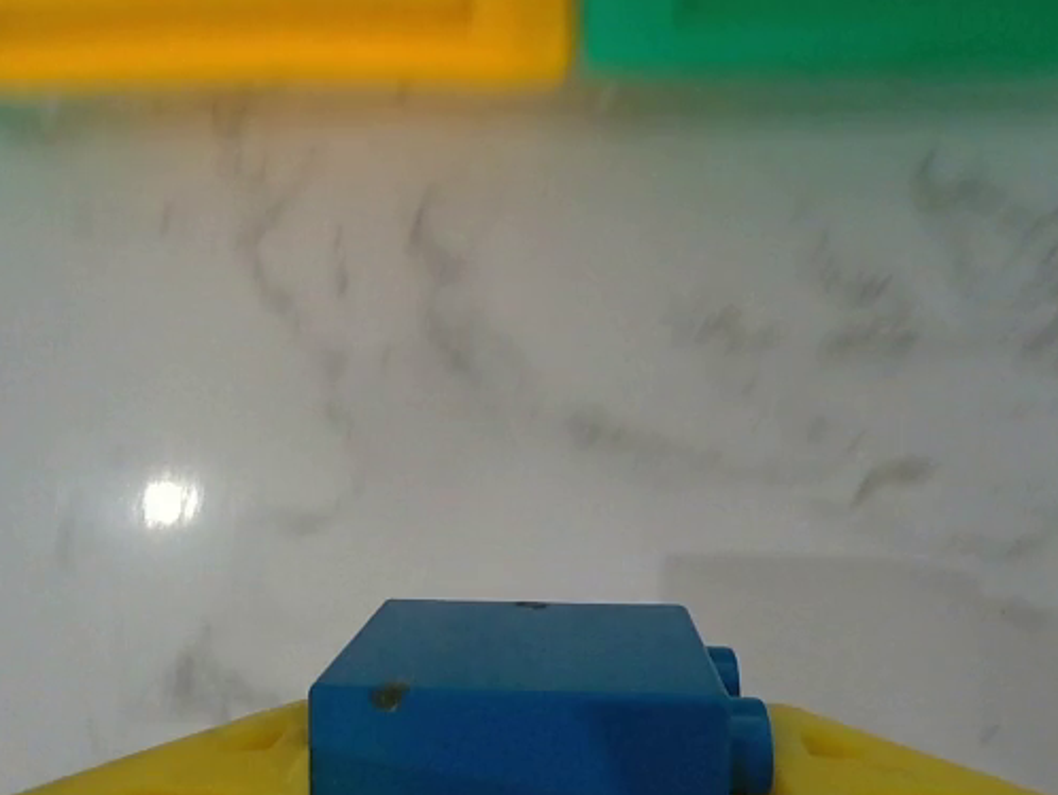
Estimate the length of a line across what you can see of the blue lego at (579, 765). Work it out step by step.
Physical span ~ 4.3 cm
Edge pixels: (311, 765), (770, 765)
Apparent span = 770 - 311 = 459 px
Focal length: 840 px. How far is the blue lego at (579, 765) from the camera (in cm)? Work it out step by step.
Depth = focal length * physical span / apparent span = 840 * 4.3 / 459 = 7.9 cm
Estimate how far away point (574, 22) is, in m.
0.135
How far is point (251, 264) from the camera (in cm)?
17.6
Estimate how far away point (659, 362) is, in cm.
16.6
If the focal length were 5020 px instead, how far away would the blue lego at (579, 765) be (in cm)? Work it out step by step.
Depth = focal length * physical span / apparent span = 5020 * 4.3 / 459 = 47.0 cm
